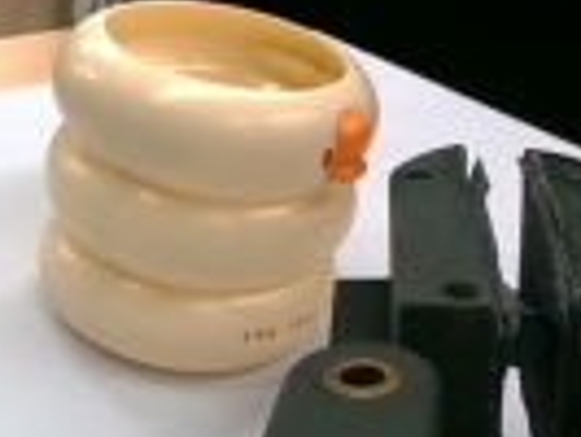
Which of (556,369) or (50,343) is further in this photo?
(50,343)

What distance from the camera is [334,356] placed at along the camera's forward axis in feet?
0.257

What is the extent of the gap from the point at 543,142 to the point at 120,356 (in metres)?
0.324

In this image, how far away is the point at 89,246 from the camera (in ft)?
0.997

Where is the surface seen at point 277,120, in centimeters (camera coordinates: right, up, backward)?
(-0.3, 2.8, -27.3)

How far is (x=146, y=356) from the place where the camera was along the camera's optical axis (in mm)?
308

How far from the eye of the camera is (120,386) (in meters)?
0.306

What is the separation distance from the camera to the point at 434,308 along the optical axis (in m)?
0.082

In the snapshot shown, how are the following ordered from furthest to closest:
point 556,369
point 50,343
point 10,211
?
point 10,211 → point 50,343 → point 556,369

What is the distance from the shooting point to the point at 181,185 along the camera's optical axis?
28.0cm

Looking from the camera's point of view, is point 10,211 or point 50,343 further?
point 10,211

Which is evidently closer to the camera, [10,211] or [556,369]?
[556,369]

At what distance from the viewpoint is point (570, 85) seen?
3.649 feet

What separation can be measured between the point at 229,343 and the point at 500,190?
22.5 centimetres

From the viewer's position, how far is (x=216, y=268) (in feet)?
0.956

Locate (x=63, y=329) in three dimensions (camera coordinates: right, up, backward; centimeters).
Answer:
(-7.4, -3.7, -32.6)

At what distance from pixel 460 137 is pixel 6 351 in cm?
30.2

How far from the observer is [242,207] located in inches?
11.28

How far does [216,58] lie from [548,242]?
255 mm

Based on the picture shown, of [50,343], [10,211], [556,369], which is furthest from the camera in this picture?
[10,211]

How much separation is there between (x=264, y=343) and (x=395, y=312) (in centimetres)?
22.7

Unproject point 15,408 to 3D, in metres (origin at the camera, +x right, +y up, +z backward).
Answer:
(-0.080, -0.056, -0.290)
